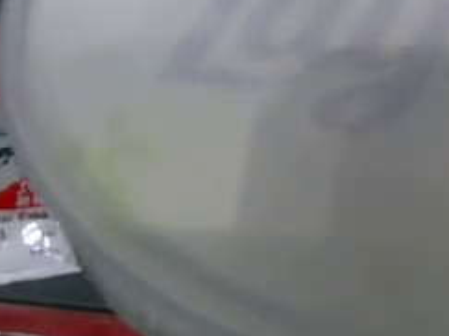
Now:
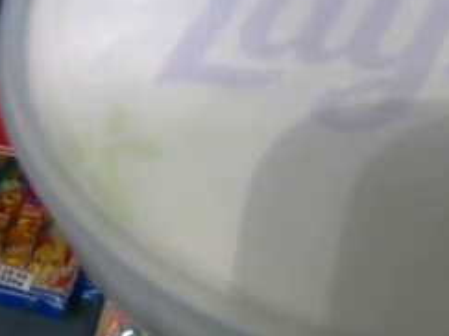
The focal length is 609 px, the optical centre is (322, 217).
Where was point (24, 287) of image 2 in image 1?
out of view
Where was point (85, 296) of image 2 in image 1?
out of view
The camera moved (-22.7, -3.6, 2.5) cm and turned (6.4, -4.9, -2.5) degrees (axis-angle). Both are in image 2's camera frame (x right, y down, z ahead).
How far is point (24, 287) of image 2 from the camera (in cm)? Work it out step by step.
In image 1: out of view, so can't triangulate
Estimated depth ≈ 65.9 cm
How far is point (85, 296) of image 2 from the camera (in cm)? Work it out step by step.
In image 1: out of view, so can't triangulate
Estimated depth ≈ 67.9 cm
